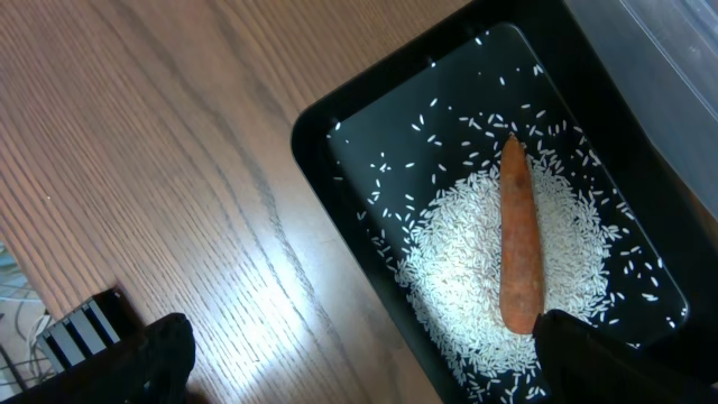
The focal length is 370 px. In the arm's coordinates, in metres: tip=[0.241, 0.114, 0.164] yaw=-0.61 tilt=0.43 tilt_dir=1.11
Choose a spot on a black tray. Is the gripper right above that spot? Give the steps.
Black tray: pixel (577, 85)
Where the gripper would land: (375, 242)
Error right in the picture ≈ 0.130 m
Error up in the picture ≈ 0.107 m
Picture right, in the arm's axes = (cos(yaw), sin(yaw)) = (cos(-0.61), sin(-0.61)) = (0.820, -0.573)
Picture up, in the arm's axes = (-sin(yaw), cos(yaw)) = (0.573, 0.820)
Move = error right · picture right + error up · picture up = 0.130 · (0.820, -0.573) + 0.107 · (0.573, 0.820) = (0.168, 0.013) m
Goal = tip + move = (0.241, 0.114) + (0.168, 0.013) = (0.409, 0.127) m
Distance to move = √(0.168² + 0.013²) = 0.169 m
Lined up (within 0.02 m)? 0.169 ≥ 0.02, so no
